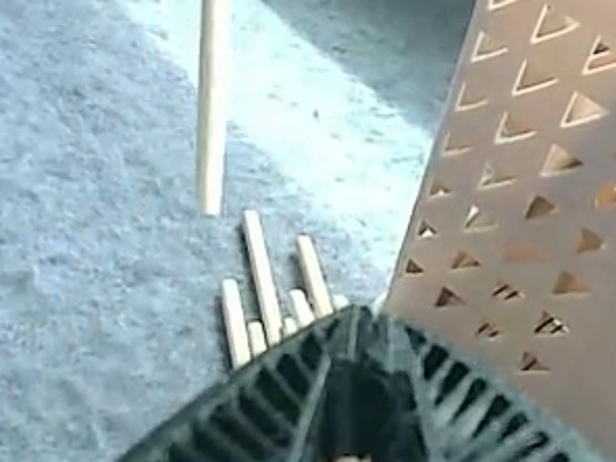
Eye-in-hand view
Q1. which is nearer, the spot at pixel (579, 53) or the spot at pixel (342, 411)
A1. The spot at pixel (342, 411)

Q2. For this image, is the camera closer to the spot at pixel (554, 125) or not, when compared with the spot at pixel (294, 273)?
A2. Yes

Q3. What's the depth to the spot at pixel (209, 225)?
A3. 33.4 centimeters

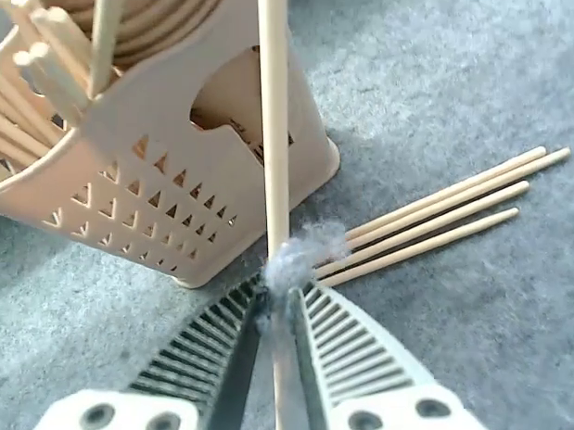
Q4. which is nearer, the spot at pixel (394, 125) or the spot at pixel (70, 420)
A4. The spot at pixel (70, 420)

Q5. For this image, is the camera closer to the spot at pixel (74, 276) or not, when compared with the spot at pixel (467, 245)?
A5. No

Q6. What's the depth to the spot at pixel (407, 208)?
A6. 25.9 centimeters

